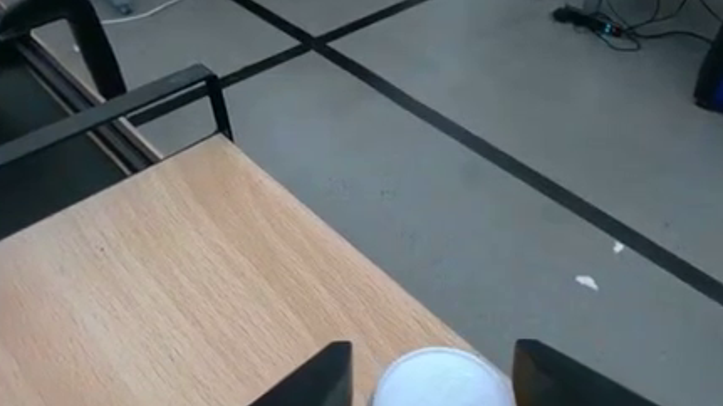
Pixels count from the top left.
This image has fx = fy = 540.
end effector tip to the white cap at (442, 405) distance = 1.4 cm.
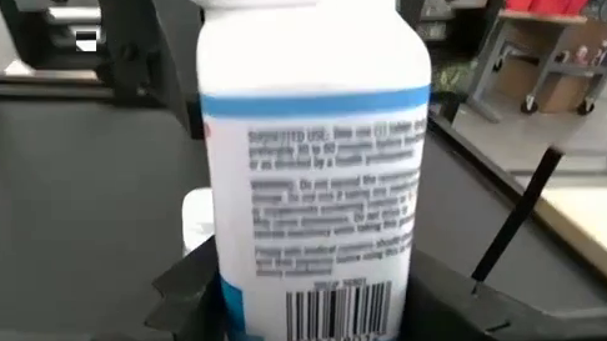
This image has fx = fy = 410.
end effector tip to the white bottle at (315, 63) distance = 5.7 cm.
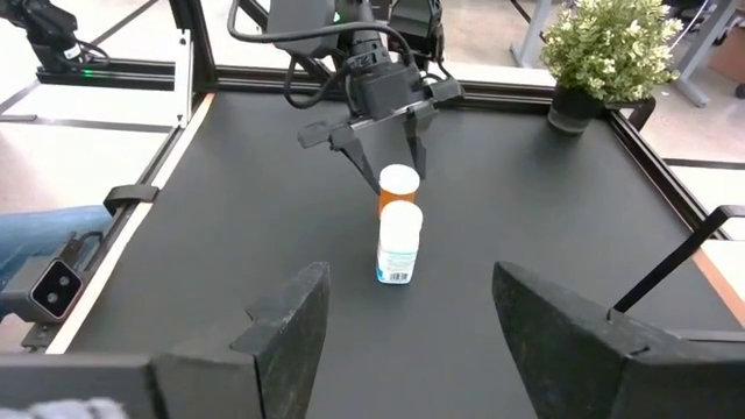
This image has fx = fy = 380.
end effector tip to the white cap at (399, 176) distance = 32.9 cm.
